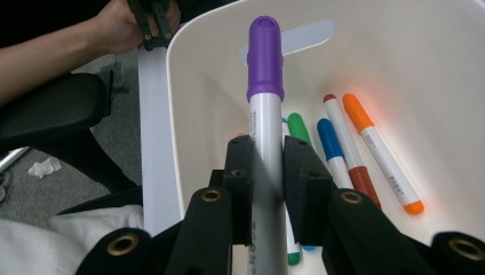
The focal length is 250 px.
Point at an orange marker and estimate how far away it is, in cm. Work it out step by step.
Location: (406, 195)
Edge pixels: (345, 95), (418, 214)
Size in the image = sqrt((418 - 345)**2 + (214 - 95)**2) = 140 px
Actual size ~ 13.1 cm
Distance from the camera = focal length * actual size / size in the image = 250 * 13.1 / 140 = 23.4 cm
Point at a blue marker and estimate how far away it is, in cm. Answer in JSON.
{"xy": [334, 154], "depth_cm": 24.3}
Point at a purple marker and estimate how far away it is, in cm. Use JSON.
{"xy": [264, 56], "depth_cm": 11.1}
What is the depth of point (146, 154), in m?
0.304
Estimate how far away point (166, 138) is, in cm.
30.9
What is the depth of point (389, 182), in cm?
23.2
